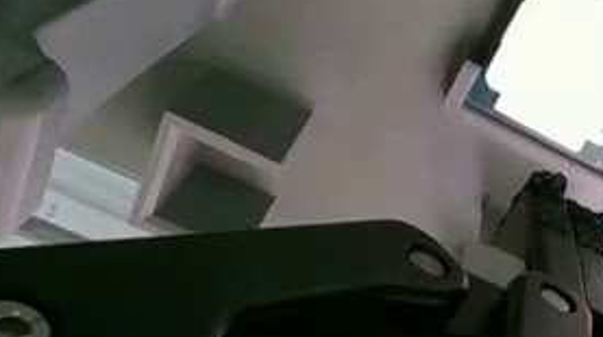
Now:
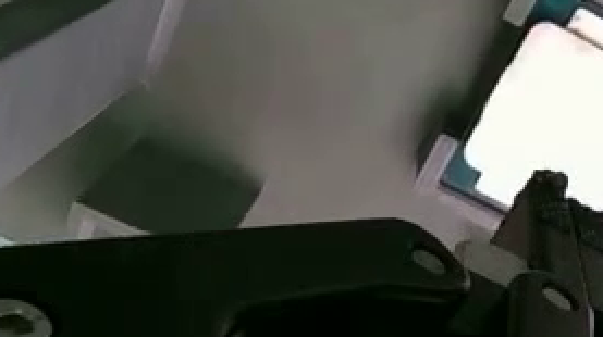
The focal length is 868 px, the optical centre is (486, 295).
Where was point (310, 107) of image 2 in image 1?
[354, 40]
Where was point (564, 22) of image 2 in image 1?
out of view
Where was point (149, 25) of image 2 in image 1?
out of view
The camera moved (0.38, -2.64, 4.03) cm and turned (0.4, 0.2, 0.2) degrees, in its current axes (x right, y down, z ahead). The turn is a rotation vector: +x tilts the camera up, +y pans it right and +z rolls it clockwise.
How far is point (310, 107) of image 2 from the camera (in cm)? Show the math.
In image 1: (354, 40)
Lens distortion: small
Corrected for the turn = (354, 40) rotated by (-0.4, -0.2, -0.2) degrees = (350, 47)
Shift in y = 47 − 107 = -60 px
Pixels from centre = 47 − 295 = -248 px
Depth = (focal length × move down − pixels from centre × move ahead) ÷ shift = (868 × (-2.64) − (-248) × 4.03) ÷ (-60) = (-2291.52 − (-999.44)) ÷ (-60) = -1292.08 ÷ (-60) = 21.5 cm
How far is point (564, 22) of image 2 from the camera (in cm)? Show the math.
In image 1: out of view, so can't triangulate
Estimated depth ≈ 18.9 cm
